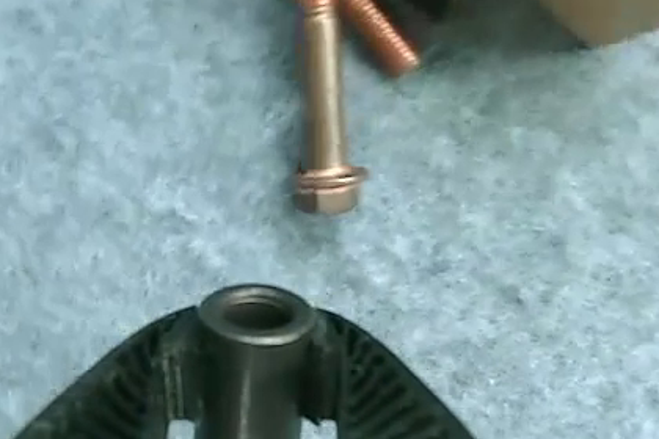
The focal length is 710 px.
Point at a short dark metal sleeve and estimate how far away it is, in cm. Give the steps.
Location: (242, 312)
Opposite edges: (202, 400), (300, 403)
Size in the image = sqrt((300 - 202)**2 + (403 - 400)**2) = 98 px
Real size ~ 1.6 cm
Depth = focal length * real size / size in the image = 710 * 1.6 / 98 = 11.6 cm
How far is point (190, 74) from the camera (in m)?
0.182
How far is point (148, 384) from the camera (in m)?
0.103
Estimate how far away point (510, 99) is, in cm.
18.1
